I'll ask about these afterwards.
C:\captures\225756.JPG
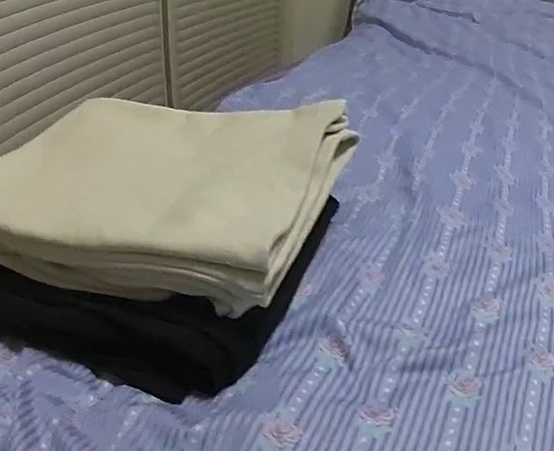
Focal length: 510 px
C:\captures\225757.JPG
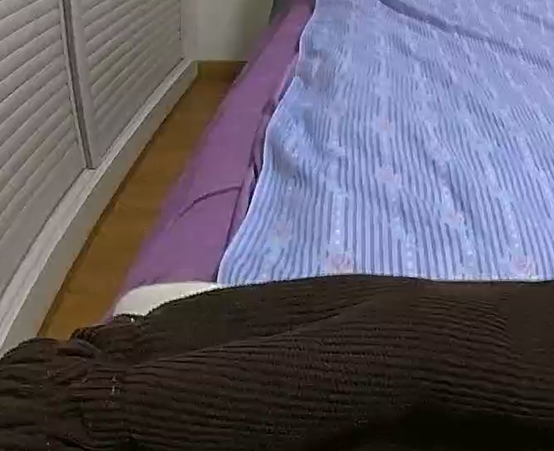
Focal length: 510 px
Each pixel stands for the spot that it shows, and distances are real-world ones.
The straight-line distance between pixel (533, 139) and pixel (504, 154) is 67 mm.
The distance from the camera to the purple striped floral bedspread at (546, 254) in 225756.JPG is 433 mm.
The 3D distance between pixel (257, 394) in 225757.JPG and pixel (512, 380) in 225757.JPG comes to 54 mm.
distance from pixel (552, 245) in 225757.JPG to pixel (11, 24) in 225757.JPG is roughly 1053 mm
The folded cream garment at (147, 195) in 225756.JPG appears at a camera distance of 379 mm.
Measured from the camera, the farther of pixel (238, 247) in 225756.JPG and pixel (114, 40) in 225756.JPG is pixel (114, 40) in 225756.JPG.
